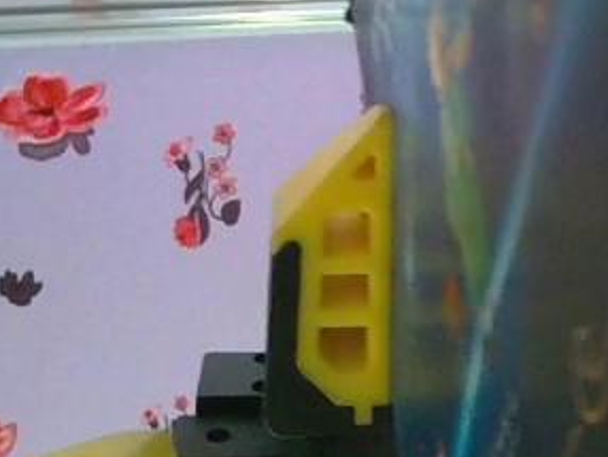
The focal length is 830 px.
Work out which of pixel (x=606, y=387) and pixel (x=220, y=266) is closer to the camera. Answer in a sentence. It's pixel (x=606, y=387).
Which sits further from the lens, pixel (x=398, y=73) or pixel (x=103, y=75)? Tell me briefly. Probably pixel (x=103, y=75).
What's the z-distance of pixel (x=334, y=313) from the camera? Use centimeters. Answer in a sentence. It's about 17.8 centimeters away.
What depth would a depth sensor at the camera report for pixel (x=188, y=285)? Use centimeters. Tell me briefly. Approximately 74.5 centimeters.
Work out how far pixel (x=98, y=164) is from pixel (x=606, y=387). Use centimeters. Answer in a sentence. It's about 75.1 centimeters.
